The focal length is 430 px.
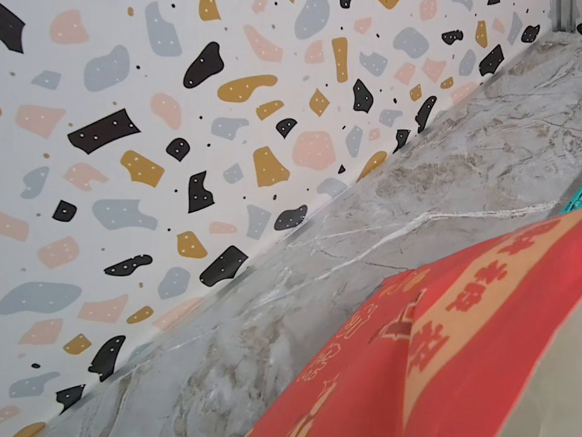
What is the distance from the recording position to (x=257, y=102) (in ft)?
1.63

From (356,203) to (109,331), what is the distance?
300 millimetres

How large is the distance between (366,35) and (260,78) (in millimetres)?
142

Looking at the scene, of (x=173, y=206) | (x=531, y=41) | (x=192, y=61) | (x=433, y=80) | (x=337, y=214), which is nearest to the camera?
(x=192, y=61)

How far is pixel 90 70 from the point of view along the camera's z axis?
42.4 cm

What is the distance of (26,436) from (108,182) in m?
0.27

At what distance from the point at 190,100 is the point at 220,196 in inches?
4.14

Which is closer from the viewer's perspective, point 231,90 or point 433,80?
point 231,90

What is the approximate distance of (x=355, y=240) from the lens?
495 millimetres

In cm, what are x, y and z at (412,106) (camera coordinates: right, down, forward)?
(17.7, -15.1, 59.0)

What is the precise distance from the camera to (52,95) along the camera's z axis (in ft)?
1.38

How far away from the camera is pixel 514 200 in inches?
16.97

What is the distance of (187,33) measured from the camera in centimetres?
44.1

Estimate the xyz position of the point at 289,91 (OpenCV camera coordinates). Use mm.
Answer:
(4, -135, 506)

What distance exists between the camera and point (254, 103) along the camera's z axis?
49.4 cm

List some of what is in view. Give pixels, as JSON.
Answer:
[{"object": "red paper bag", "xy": [465, 354]}]

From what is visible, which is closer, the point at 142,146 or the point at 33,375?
the point at 142,146

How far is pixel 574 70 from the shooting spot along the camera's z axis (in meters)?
0.52
